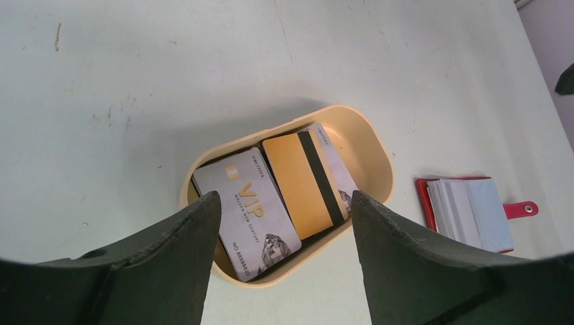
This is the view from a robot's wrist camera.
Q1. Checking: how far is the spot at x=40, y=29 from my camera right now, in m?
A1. 0.216m

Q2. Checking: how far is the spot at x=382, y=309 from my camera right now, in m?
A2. 0.101m

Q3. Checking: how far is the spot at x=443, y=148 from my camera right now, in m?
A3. 0.396m

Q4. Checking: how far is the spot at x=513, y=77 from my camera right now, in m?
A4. 0.574m

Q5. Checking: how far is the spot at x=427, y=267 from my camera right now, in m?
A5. 0.069m

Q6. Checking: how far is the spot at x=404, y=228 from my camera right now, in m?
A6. 0.095m

